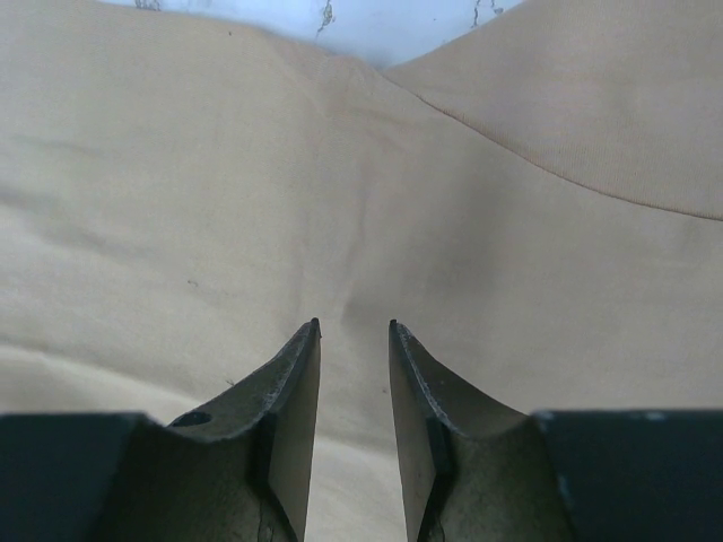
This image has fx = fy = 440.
Q: Approach-axis distance from fingertips to the tan cloth at pixel [217, 185], please. Use a full sentence.
A: The gripper's remaining advance to be level with the tan cloth at pixel [217, 185] is 5.8 cm.
Q: Tell me which way, left or right, the TCP should go for the tan cloth at pixel [217, 185]. Use a full sentence.
A: Relative to the gripper, the tan cloth at pixel [217, 185] is on the left.
